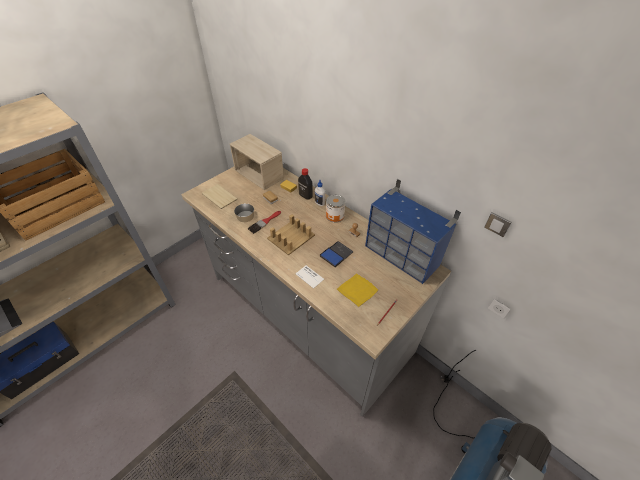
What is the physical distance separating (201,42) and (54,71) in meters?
0.857

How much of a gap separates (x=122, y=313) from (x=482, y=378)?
2.426 metres

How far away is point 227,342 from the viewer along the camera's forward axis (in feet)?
8.260

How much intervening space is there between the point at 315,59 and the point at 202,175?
4.971ft

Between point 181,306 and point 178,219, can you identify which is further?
point 178,219

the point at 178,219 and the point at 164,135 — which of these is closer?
the point at 164,135

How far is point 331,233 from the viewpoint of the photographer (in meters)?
1.980

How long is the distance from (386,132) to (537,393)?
61.03 inches

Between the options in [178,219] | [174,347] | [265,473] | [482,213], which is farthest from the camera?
[178,219]

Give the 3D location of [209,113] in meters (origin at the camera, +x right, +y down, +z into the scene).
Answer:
(-0.806, -0.922, 2.619)

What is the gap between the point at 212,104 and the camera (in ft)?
8.527

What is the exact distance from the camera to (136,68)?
82.95 inches

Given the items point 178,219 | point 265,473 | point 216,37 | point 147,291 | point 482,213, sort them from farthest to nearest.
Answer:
point 178,219
point 147,291
point 216,37
point 265,473
point 482,213

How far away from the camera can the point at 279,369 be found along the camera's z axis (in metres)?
2.388

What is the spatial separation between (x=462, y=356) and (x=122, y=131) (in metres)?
2.494

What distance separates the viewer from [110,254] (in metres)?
2.321

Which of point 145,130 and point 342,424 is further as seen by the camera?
point 145,130

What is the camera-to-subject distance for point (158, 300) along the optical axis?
2.632m

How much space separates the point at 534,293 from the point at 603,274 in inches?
11.44

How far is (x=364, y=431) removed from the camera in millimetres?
2135

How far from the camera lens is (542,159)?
123.1 centimetres

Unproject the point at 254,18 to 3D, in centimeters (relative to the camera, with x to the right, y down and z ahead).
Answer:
(-33.6, -113.7, 184.3)

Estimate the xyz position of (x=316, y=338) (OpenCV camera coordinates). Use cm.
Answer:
(-2.0, 55.1, 201.0)
